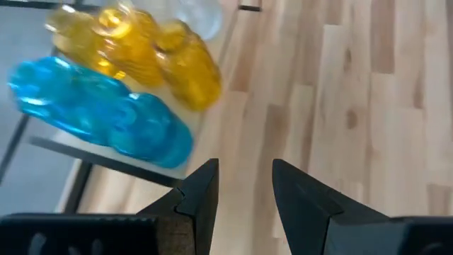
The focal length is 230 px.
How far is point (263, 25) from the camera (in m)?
0.496
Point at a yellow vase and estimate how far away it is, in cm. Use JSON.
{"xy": [191, 73], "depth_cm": 24.3}
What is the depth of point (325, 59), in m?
0.451
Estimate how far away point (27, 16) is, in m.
1.848
